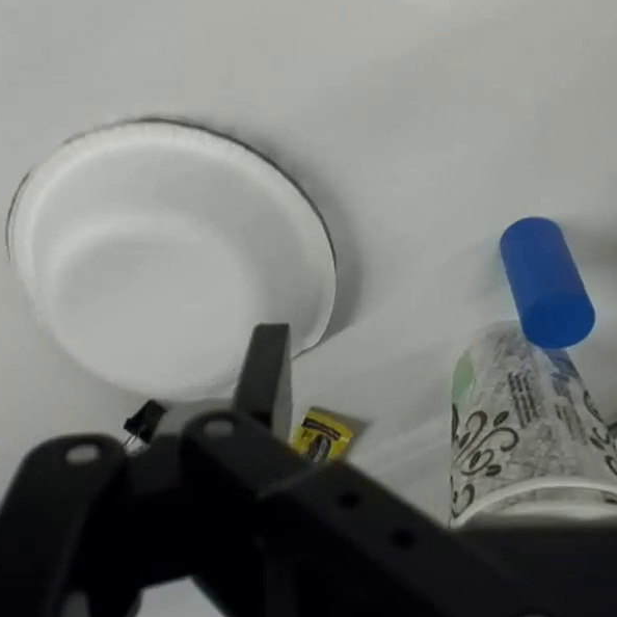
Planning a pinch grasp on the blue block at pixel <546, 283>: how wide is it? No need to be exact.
3 cm, roughly.
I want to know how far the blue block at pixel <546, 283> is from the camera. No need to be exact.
31 cm.
